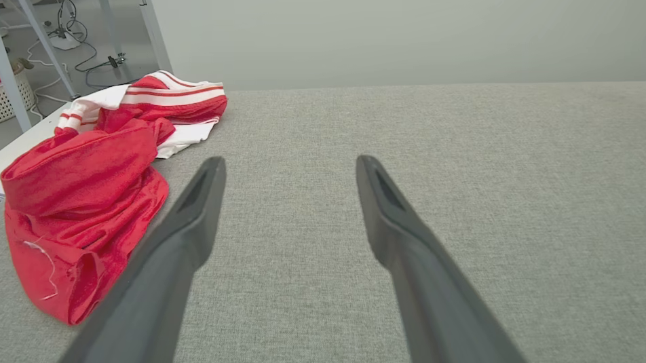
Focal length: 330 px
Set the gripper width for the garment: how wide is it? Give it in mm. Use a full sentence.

The garment is approximately 108 mm in width.

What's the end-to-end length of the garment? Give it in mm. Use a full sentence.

Tip to tip, the garment measures about 238 mm.

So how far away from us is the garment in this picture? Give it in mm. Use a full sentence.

The distance from the camera to the garment is 260 mm.

